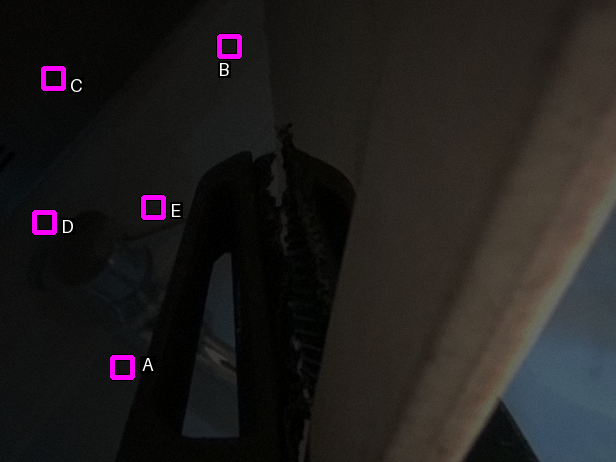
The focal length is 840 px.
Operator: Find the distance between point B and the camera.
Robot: about 23.5 inches
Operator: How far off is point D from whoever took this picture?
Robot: about 19.2 inches
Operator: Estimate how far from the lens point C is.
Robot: about 20.6 inches
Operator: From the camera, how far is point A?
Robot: about 20.8 inches
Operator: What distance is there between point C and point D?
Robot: about 4.0 inches
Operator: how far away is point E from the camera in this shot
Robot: about 22.2 inches
